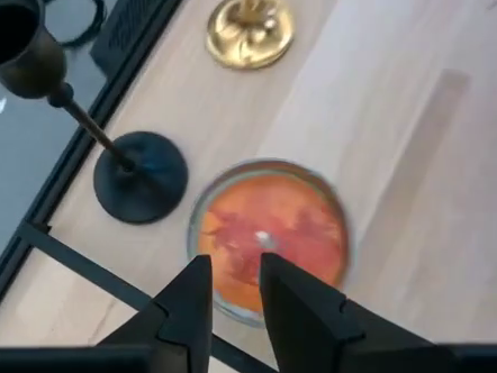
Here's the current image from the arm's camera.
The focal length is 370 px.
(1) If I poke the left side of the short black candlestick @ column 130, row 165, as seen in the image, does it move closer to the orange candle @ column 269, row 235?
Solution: Yes
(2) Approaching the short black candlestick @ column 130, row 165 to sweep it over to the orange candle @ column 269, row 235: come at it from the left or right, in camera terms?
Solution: Left
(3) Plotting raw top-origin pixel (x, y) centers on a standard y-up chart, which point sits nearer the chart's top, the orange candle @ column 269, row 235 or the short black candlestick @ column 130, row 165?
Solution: The orange candle
